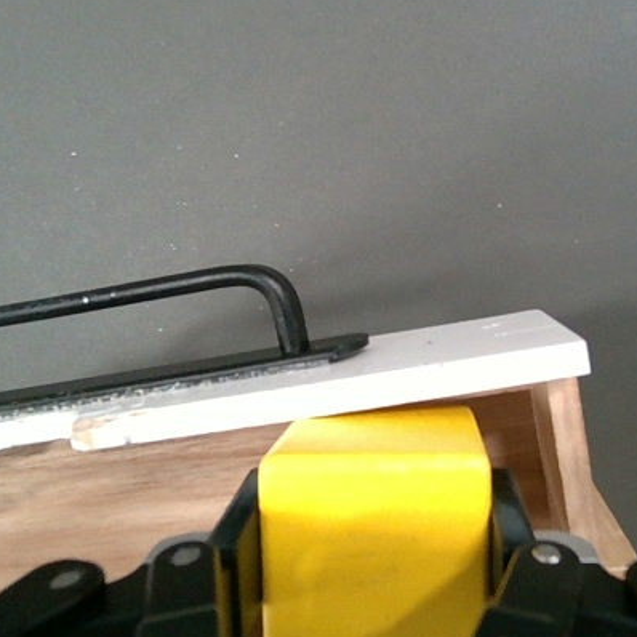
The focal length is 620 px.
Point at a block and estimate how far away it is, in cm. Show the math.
Position in the image: (375, 500)
Opposite edges: (261, 540), (488, 540)
Size in pixels = 488 - 261 = 227 px
Physical size ~ 4.9 cm
Distance = focal length * physical size / size in pixels = 620 * 4.9 / 227 = 13.4 cm
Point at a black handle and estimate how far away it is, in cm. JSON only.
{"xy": [268, 280], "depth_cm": 19.1}
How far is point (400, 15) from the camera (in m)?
0.334
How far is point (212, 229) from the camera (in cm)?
34.4
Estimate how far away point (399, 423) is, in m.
0.160
